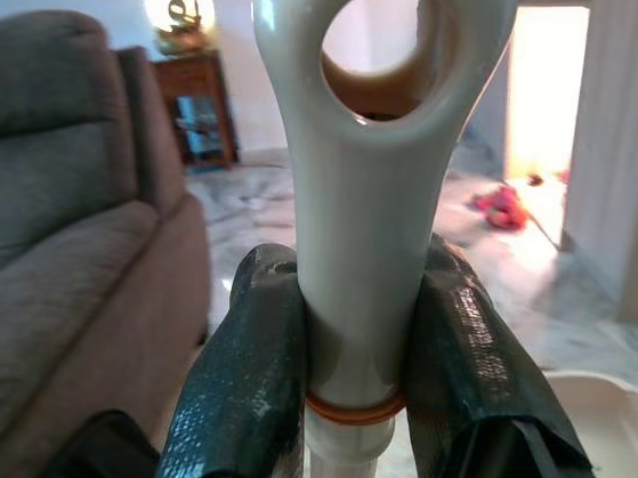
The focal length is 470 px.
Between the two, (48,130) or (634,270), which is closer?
(48,130)

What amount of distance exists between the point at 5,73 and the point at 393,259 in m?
1.023

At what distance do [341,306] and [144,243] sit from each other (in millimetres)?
922

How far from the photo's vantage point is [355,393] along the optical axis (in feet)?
0.282

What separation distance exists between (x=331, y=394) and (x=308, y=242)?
1.30 inches

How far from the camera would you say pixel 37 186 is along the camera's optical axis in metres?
0.887

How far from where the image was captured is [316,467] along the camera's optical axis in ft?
0.360

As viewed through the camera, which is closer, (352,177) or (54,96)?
(352,177)

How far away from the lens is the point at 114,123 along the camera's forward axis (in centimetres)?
92.7

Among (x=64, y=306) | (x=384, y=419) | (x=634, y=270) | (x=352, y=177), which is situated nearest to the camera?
(x=352, y=177)

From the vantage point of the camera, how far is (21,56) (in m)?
0.846

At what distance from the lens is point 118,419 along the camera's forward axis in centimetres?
81.8

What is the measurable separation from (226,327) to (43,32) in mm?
1002

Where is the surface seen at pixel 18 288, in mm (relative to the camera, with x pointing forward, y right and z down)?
(827, -539, 88)

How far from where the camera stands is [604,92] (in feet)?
3.842

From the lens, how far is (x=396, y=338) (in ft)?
0.258

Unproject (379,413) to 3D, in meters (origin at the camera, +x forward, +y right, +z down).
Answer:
(0.089, 0.011, 0.033)

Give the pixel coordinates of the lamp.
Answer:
(179, 2)
